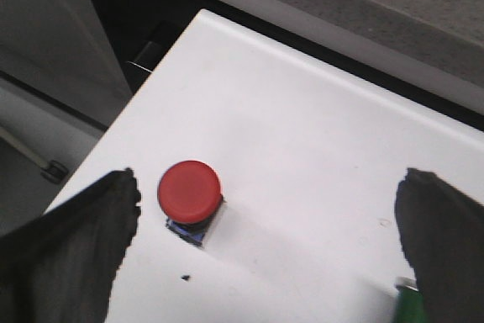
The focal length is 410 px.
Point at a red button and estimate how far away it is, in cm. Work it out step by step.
Position in the image: (189, 194)
Endpoints: (158, 192), (220, 192)
Size in pixels = 220 − 158 = 62 px
True size ≈ 3.7 cm
Depth = focal length × true size / size in pixels = 410 × 3.7 / 62 = 24.5 cm
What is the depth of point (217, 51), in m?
0.391
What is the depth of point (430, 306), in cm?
9.5
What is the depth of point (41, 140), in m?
1.087
